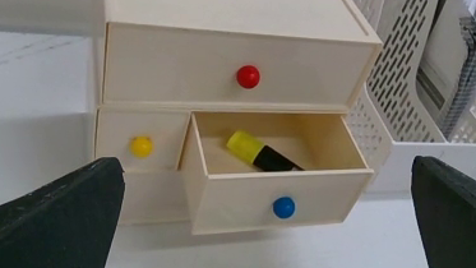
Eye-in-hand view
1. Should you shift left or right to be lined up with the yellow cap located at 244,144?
left
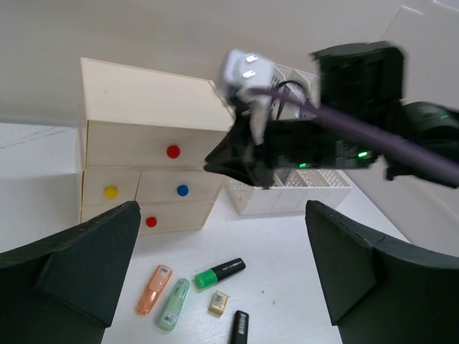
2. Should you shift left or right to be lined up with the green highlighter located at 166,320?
left
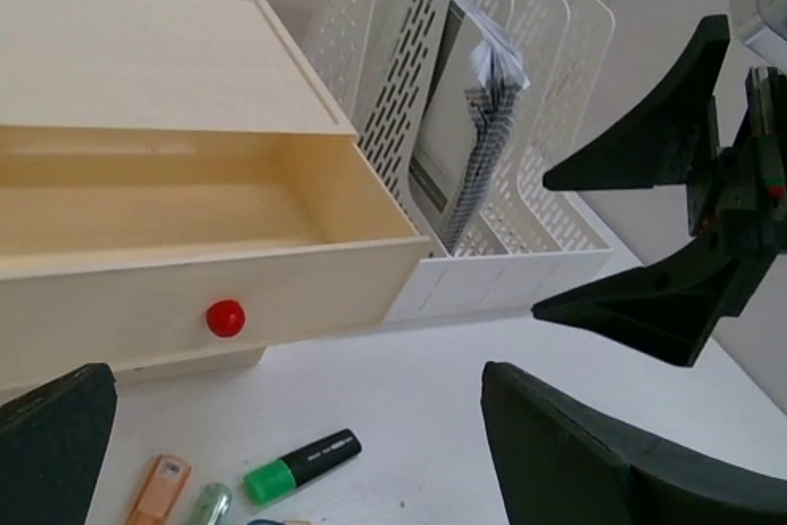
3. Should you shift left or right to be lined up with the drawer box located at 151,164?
left
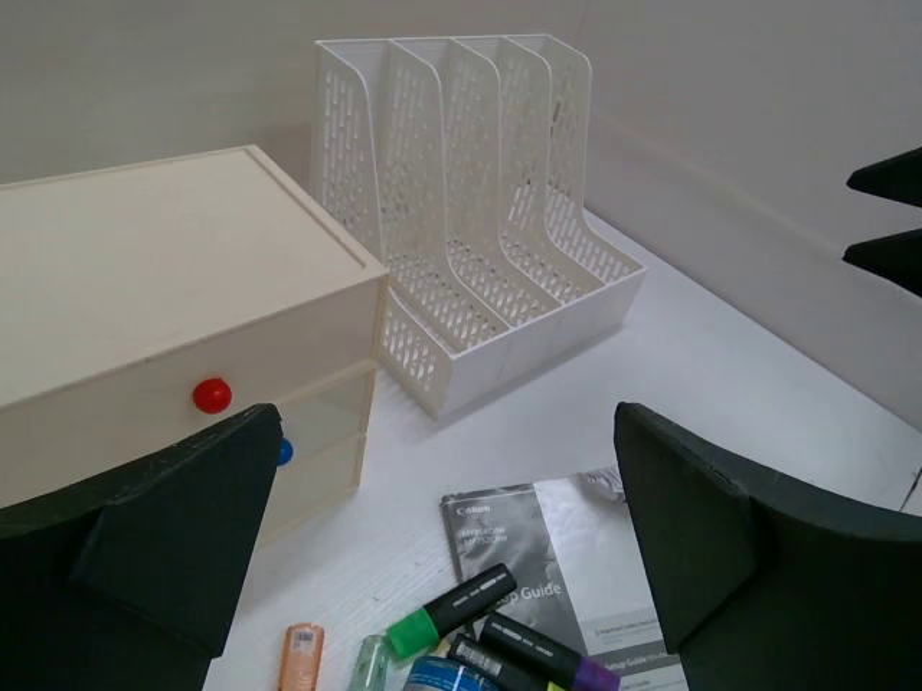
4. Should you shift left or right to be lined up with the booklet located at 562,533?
right
